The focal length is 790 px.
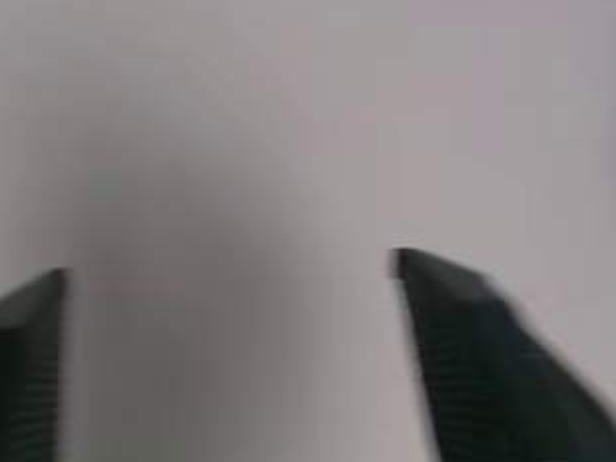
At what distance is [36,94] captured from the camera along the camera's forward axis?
0.832ft

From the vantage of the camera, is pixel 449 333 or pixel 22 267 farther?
pixel 22 267

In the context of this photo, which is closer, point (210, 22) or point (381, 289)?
point (381, 289)

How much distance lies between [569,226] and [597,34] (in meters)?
0.076

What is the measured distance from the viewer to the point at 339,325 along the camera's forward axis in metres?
0.229

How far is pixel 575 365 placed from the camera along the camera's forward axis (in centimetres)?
23.2

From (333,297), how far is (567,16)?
0.135 m

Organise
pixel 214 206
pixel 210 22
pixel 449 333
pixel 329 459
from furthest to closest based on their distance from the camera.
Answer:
1. pixel 210 22
2. pixel 214 206
3. pixel 329 459
4. pixel 449 333

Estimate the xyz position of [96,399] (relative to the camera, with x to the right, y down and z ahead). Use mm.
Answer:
(-58, 47, 210)

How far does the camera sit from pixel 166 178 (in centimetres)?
24.4

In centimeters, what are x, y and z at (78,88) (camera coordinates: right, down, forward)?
(-7.7, -4.8, 25.6)

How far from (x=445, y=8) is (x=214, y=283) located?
13.1 cm

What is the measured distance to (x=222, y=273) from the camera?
0.232 metres

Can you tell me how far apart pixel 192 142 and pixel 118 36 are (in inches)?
2.01

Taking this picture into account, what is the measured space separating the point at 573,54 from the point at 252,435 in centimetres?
16.9

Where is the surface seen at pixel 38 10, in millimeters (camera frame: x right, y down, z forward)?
(-96, -79, 269)

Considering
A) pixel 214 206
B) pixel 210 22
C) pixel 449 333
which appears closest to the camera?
pixel 449 333

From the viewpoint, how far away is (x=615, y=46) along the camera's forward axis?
0.933 ft

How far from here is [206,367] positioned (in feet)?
0.715

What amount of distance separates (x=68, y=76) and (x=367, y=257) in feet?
0.383

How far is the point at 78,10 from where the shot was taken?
271mm

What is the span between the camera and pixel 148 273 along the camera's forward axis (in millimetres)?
229

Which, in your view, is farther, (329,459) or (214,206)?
(214,206)
